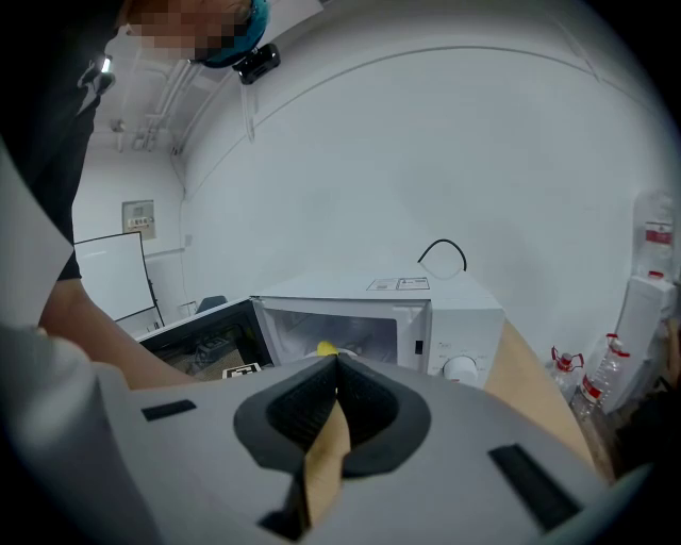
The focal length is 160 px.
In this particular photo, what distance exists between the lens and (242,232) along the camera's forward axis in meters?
1.074

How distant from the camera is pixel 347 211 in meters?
0.725

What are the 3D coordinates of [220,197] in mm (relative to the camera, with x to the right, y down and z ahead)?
(-1048, -663, 1139)

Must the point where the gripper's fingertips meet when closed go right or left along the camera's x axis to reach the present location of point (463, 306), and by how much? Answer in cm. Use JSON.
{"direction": "right", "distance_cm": 13.0}

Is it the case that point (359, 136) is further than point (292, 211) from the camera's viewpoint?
No

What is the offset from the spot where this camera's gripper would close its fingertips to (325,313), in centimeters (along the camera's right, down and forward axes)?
(-1.7, 1.0, 13.9)

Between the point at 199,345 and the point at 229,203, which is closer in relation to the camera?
the point at 199,345

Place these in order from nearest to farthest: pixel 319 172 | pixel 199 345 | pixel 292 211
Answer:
1. pixel 199 345
2. pixel 319 172
3. pixel 292 211

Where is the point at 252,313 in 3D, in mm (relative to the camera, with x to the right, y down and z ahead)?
(-180, 83, 300)

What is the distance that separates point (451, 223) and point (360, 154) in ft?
1.646

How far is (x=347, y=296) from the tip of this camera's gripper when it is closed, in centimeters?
12.2

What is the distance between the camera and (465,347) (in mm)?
134

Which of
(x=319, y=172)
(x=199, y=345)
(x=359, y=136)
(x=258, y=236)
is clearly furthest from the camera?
(x=258, y=236)

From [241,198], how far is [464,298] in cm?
136.6

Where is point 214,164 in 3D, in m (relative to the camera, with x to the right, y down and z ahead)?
(-1.212, -1.045, 1.129)

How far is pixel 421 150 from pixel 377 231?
404 millimetres

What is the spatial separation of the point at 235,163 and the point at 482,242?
5.434 feet

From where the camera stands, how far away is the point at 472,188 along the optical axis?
1.596ft

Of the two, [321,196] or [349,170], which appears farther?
[321,196]

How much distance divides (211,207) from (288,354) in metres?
1.642

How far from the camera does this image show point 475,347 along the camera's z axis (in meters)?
0.129

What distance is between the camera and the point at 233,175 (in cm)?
102.1

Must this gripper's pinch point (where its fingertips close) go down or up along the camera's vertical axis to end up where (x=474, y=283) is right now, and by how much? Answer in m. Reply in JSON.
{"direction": "up", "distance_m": 0.038}

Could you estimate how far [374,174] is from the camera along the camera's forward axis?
25.10 inches

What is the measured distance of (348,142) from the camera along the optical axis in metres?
0.646

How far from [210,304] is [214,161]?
136.0cm

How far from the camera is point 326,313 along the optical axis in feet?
0.800
